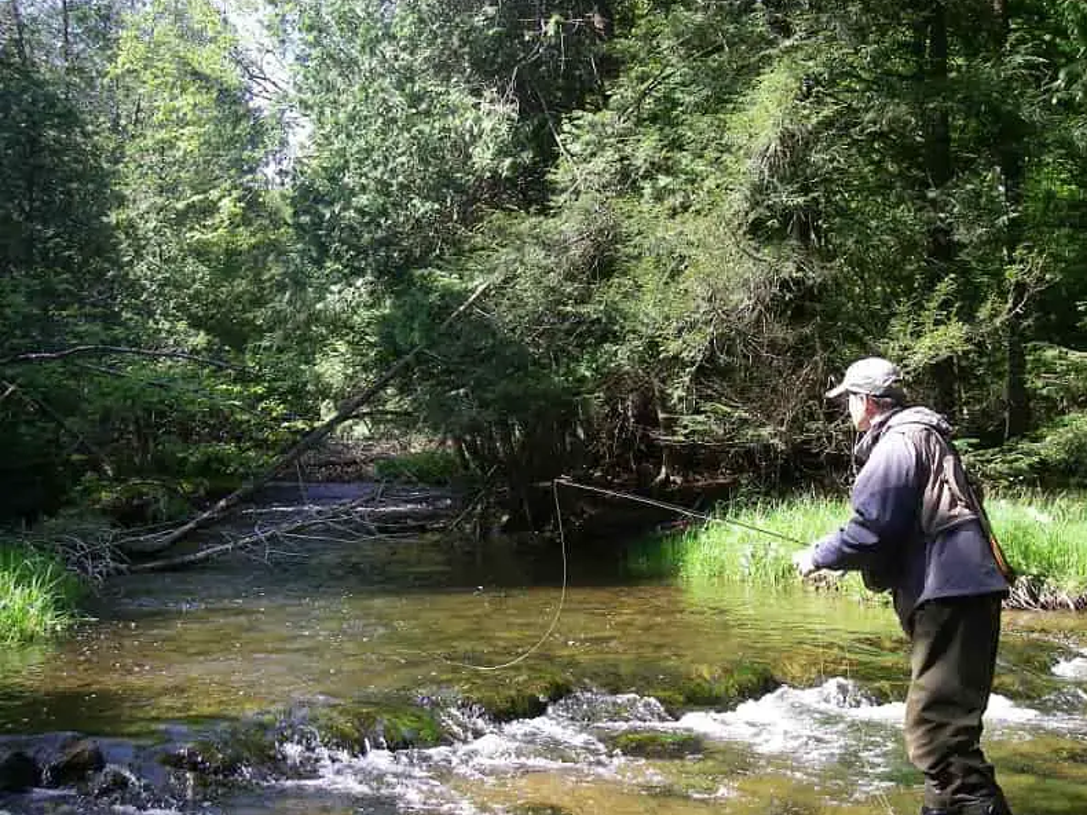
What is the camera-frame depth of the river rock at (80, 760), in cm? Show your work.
Opposite edges: (48, 777), (101, 750)
Physical size across the line of sight ≈ 32.1 cm
Apparent size = √((101 - 48)² + (777 - 750)²) = 59 px
Focal length ≈ 1100 px
Depth = focal length × physical size / apparent size = 1100 × 32.1 / 59 = 598.5 cm
